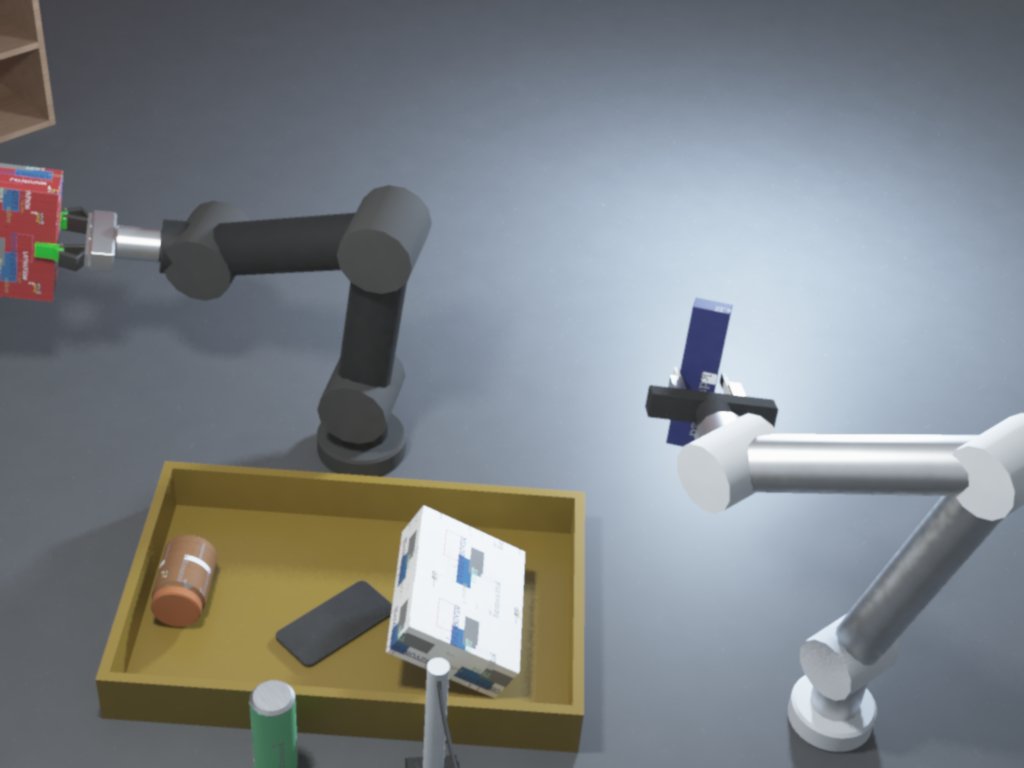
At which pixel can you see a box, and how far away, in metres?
(701, 358), 1.943 metres

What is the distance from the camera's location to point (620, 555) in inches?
87.58

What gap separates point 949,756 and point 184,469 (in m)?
1.10

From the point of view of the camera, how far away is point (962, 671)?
2096mm

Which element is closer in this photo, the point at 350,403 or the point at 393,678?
the point at 393,678

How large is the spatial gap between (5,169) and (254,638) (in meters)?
0.75

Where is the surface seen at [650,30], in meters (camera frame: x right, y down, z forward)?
(0.315, -0.804, 3.522)

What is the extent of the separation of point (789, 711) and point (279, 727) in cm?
66.0

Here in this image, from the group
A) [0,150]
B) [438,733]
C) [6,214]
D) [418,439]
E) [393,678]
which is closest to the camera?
[438,733]

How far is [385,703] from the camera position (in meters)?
1.90

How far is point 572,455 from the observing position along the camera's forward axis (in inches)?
93.88

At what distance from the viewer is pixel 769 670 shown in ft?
6.81

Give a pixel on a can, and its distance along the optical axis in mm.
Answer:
[273, 725], 1815 mm

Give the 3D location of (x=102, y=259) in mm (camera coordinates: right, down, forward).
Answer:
(-584, -177, 2208)

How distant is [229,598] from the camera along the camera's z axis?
2110 millimetres

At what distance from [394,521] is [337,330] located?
466 millimetres

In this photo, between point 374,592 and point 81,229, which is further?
point 81,229

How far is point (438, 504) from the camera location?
7.287 ft

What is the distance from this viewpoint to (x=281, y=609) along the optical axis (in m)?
2.10
